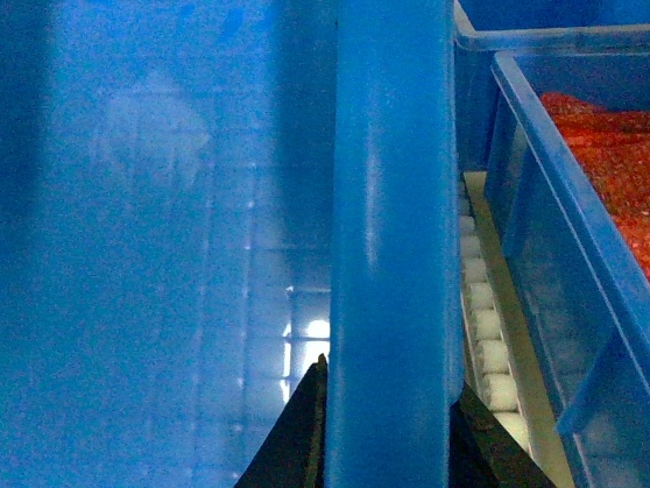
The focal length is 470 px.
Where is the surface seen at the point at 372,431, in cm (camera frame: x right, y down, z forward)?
(0.6, 2.6, 6.3)

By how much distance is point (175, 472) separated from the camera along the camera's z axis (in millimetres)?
204

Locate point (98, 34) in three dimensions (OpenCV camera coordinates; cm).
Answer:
(-12.0, -11.2, 25.4)

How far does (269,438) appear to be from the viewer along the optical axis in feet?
0.243

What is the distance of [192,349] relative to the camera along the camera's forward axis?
221 mm

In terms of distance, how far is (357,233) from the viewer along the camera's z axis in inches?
2.69

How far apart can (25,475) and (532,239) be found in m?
0.379

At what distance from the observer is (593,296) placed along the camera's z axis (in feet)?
0.877

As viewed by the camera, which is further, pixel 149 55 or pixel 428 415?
pixel 149 55

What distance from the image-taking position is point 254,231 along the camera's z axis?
0.233 metres

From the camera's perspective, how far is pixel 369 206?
0.069m

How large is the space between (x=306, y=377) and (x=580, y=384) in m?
0.273

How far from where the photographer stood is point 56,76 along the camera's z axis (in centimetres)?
26.3

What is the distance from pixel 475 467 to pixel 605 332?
0.725 feet

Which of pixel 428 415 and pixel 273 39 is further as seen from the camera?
pixel 273 39

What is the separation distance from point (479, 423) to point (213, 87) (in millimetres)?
229

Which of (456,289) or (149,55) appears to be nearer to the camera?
(456,289)

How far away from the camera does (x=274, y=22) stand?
0.826 ft

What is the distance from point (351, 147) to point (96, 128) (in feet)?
0.734

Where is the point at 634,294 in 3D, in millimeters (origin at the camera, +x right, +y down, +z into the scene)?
(156, 25, 231)

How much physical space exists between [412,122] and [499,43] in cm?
49.1
